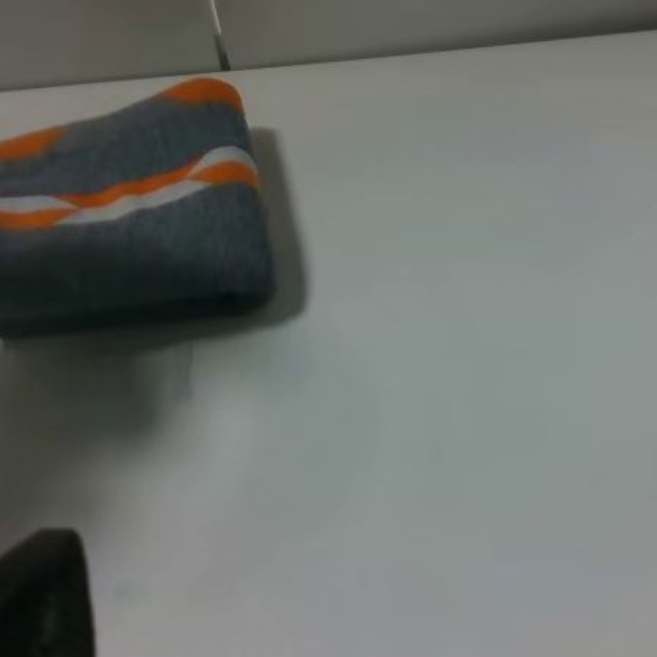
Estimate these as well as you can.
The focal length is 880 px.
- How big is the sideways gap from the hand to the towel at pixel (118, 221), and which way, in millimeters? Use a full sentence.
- Measured sideways from the fingers, the position of the towel at pixel (118, 221) is 159 mm to the left.
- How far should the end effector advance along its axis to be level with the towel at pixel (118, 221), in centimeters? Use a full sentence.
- To be level with the towel at pixel (118, 221), the gripper must still advance 39.3 cm.
